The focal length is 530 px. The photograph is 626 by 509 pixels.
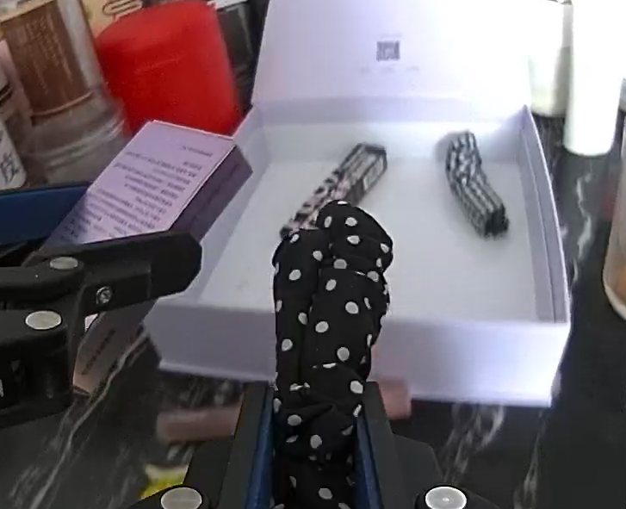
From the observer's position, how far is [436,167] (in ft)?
1.33

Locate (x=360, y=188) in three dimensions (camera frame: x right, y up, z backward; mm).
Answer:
(34, 48, -381)

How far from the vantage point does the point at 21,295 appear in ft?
0.32

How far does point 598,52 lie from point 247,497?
401mm

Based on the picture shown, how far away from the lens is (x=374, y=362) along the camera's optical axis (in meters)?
0.25

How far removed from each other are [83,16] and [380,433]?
0.32m

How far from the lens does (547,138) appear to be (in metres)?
0.43

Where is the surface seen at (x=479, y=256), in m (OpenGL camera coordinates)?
(0.106, -0.001, -0.327)

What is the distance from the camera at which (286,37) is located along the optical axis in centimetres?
42.5

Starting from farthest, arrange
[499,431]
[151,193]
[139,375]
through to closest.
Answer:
[139,375] → [499,431] → [151,193]

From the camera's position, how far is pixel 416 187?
0.39m

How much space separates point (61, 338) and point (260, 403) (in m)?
0.04

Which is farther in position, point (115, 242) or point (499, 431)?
point (499, 431)

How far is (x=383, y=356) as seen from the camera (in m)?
0.25

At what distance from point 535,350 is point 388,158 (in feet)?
0.77

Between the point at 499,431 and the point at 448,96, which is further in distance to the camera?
the point at 448,96

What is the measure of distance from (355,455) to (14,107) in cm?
35.0

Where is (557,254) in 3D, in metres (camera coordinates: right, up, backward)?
(0.123, 0.000, -0.247)

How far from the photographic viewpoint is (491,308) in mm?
294

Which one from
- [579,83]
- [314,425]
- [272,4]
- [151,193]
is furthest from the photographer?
[272,4]

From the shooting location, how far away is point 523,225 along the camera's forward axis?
0.34m

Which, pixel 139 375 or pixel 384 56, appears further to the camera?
pixel 384 56

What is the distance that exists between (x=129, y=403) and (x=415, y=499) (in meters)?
0.24
